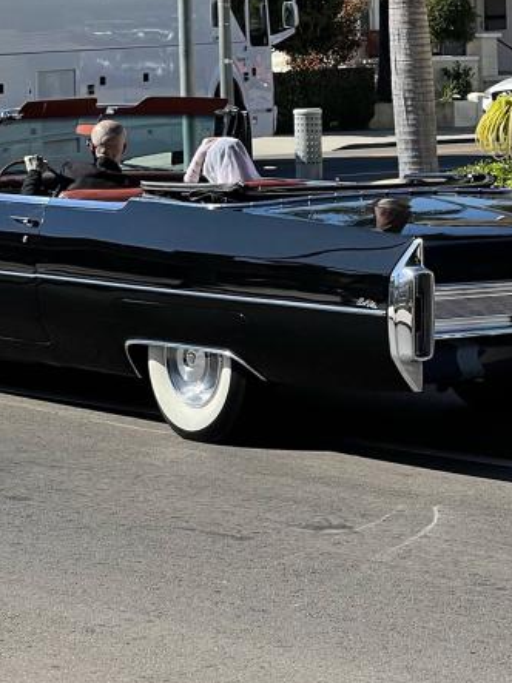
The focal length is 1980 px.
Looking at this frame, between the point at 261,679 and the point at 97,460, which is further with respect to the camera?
the point at 97,460

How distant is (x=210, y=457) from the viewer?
8044 mm

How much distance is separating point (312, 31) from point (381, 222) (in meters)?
30.9

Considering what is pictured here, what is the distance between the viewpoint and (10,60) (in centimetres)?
2261

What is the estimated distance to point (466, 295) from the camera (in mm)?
7374

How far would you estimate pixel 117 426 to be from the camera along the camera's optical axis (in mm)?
8776

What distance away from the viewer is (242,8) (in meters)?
26.6

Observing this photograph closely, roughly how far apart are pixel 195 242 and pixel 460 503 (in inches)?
62.6

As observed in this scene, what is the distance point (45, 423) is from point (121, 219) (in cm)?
110

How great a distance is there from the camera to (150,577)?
20.5ft

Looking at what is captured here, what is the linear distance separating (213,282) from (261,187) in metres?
1.02

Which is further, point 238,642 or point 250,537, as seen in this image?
point 250,537

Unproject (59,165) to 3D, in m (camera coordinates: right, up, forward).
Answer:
(-0.94, 0.84, 9.52)

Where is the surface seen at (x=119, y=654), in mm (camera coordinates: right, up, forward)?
(-368, -844, 5447)

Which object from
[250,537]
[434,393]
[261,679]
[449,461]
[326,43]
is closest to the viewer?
[261,679]

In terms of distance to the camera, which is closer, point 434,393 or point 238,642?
point 238,642

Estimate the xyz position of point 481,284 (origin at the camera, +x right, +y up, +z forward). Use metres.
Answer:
(0.84, 0.21, 7.40)

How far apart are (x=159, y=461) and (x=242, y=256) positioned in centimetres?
91

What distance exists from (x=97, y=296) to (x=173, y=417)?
597mm

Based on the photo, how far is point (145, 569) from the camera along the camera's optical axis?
634cm

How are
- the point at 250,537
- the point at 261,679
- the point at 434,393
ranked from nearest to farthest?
the point at 261,679 → the point at 250,537 → the point at 434,393

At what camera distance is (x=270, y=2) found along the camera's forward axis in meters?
38.1

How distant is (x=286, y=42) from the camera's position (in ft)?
122
